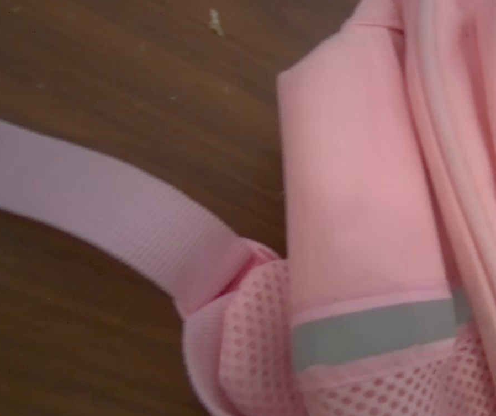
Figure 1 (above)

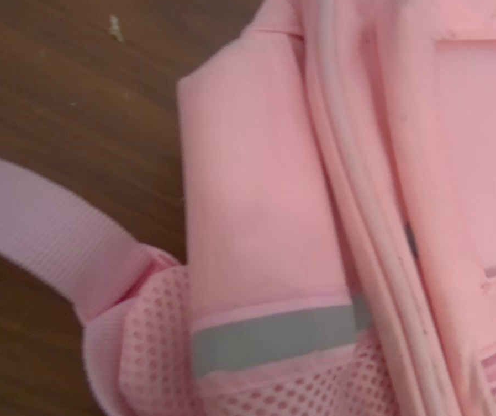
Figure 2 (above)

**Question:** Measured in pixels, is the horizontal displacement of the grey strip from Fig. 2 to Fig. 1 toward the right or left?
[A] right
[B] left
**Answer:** [A]

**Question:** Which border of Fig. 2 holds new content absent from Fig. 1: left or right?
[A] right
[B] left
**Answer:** [A]

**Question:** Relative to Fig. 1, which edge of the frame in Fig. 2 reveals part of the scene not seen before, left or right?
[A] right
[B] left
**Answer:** [A]

